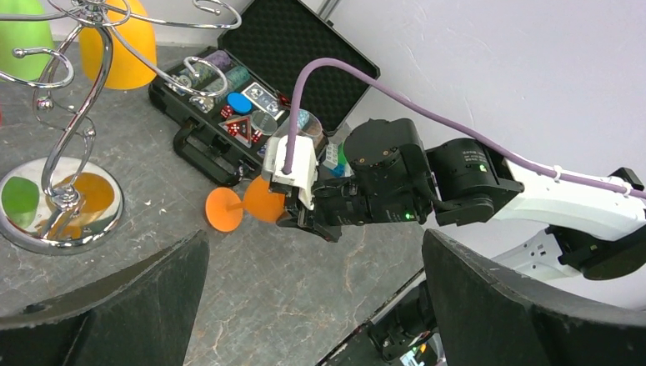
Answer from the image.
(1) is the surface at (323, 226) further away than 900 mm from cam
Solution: no
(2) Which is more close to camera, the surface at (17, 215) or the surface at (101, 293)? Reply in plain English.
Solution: Measured from the camera, the closer of the surface at (17, 215) and the surface at (101, 293) is the surface at (101, 293).
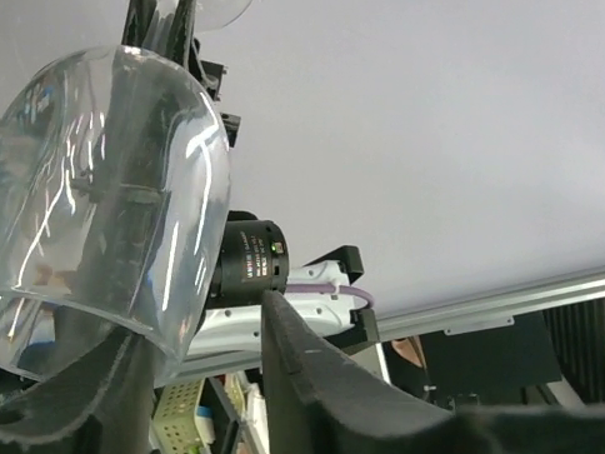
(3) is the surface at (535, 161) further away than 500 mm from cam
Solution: yes
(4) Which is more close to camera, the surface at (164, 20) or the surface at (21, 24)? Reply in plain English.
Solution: Measured from the camera, the closer of the surface at (164, 20) and the surface at (21, 24) is the surface at (164, 20).
